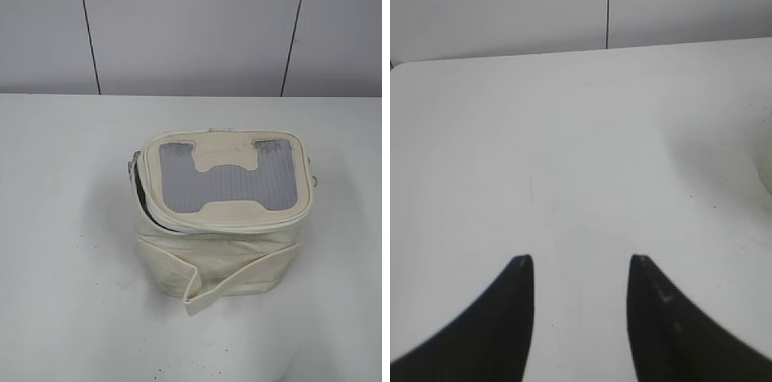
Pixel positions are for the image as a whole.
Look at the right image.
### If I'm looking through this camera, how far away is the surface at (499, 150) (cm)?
Its depth is about 52.0 cm.

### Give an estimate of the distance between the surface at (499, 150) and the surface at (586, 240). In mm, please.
Straight line: 184 mm.

